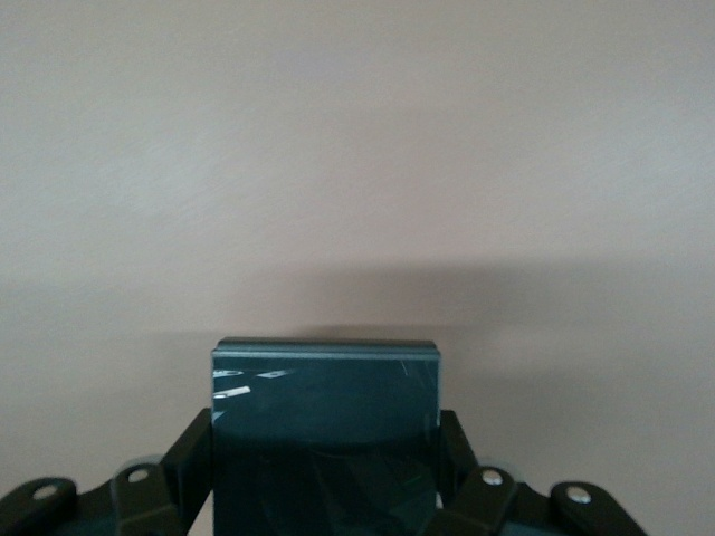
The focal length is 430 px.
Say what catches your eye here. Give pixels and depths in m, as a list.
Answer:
- phone (324, 429): 0.138 m

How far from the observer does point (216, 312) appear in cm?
20.1

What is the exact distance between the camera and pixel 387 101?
0.644ft

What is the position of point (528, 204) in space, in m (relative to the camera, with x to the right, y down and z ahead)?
(0.079, -0.030, 0.202)

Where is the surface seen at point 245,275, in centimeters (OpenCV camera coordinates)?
(-5.3, 0.3, 20.0)

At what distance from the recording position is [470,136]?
7.83 inches

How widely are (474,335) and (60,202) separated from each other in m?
0.200

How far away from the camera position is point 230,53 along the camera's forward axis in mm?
192

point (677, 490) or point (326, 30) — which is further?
point (677, 490)

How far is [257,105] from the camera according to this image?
19.4 centimetres

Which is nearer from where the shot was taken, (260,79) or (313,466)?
(313,466)

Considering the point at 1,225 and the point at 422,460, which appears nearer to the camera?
the point at 422,460

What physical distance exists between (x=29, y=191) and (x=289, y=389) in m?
0.157

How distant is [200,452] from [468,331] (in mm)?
128

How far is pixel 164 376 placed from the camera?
0.202m

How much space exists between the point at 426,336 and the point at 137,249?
140 millimetres

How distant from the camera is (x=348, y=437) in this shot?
13.8cm

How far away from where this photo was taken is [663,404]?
0.698ft
